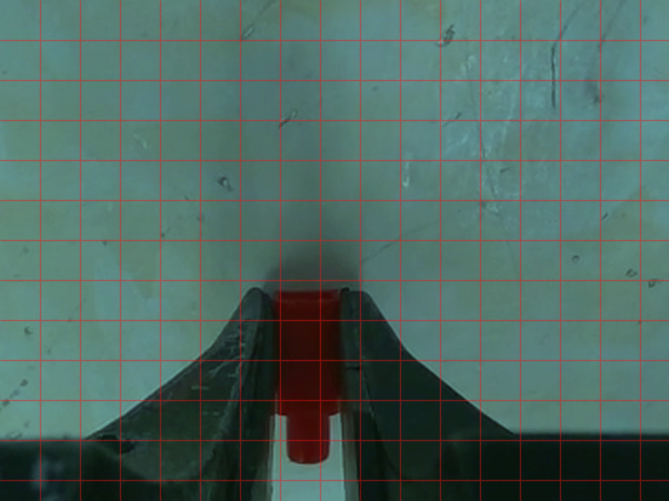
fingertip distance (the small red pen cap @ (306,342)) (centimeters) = 1.8
